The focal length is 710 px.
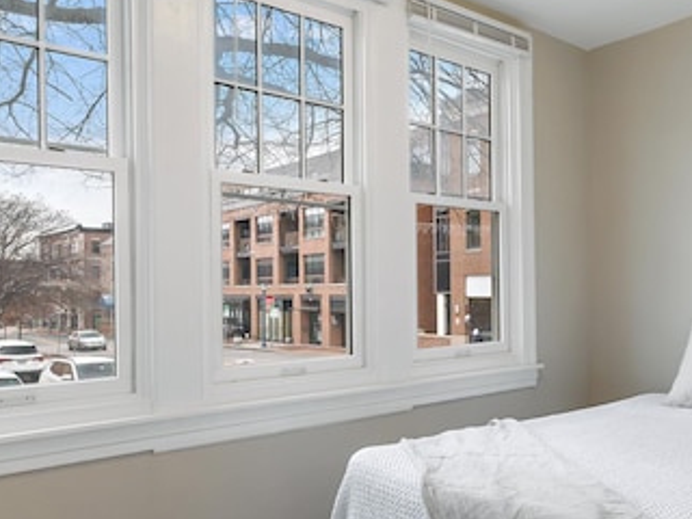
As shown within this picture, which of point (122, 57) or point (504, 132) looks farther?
point (504, 132)

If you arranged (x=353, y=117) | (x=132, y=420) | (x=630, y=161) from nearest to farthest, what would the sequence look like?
(x=132, y=420)
(x=353, y=117)
(x=630, y=161)

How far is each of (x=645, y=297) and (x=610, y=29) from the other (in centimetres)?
147

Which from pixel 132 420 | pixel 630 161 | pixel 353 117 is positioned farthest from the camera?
pixel 630 161

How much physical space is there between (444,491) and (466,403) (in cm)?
150

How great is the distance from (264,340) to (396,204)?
835mm

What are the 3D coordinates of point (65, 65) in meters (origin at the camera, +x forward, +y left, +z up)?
(2.54, 0.89, 0.63)

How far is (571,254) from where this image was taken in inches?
153

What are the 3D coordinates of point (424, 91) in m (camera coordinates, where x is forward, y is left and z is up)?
(3.44, -0.39, 0.80)

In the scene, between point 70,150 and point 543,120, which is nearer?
point 70,150

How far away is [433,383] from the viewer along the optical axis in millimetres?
3238

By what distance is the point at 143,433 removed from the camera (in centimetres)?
250

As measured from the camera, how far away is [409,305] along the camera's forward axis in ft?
10.6

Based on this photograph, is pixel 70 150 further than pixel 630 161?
No

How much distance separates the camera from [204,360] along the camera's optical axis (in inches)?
105

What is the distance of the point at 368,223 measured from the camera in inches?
123

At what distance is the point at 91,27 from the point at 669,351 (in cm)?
300

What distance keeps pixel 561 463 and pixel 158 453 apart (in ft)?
4.50

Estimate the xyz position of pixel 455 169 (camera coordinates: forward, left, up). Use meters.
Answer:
(3.55, -0.56, 0.45)

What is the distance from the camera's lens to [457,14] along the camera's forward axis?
3399 millimetres

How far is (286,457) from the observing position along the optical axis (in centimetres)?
283

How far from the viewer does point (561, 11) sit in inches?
139

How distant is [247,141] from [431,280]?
112 cm
